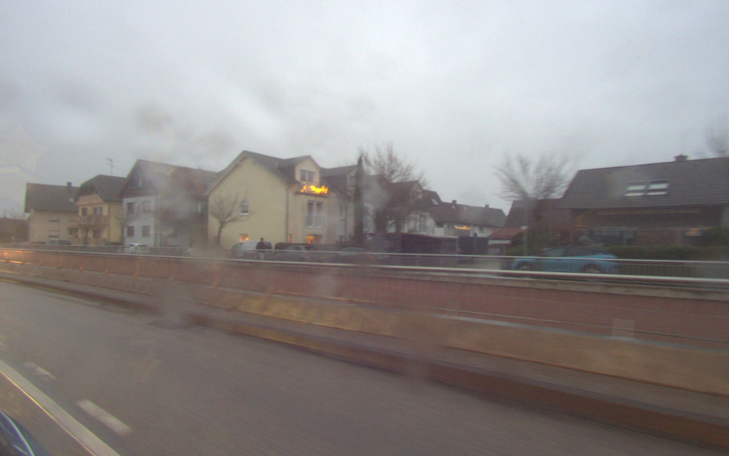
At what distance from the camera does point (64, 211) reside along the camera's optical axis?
70.2 meters

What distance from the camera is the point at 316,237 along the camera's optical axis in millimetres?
35643

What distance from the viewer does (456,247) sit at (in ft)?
109

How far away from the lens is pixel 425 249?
1164 inches

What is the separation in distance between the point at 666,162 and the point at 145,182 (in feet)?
164

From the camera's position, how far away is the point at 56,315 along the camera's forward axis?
28.2ft

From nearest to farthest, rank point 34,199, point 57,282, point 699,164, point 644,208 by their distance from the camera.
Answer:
point 57,282, point 644,208, point 699,164, point 34,199

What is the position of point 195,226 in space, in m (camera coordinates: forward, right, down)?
(47.02, -19.53, -0.16)

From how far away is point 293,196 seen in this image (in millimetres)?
34704

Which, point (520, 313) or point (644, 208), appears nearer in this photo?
point (520, 313)

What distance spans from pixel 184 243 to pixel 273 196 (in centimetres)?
1897

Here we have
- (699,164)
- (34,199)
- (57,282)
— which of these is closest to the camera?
(57,282)

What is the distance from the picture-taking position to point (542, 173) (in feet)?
48.5

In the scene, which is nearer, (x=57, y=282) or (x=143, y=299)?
(x=143, y=299)

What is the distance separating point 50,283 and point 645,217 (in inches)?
1381

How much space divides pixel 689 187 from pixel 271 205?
99.8 feet

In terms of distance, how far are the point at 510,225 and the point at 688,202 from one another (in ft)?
125

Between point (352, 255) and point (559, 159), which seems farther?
point (352, 255)

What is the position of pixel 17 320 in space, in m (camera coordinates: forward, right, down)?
(7.99, -6.94, 1.80)

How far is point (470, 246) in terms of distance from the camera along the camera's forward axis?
119ft

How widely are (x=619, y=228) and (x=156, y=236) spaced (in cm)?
4393

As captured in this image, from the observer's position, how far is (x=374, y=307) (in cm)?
1661

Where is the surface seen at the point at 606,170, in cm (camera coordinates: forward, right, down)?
(3479, 1991, -456)
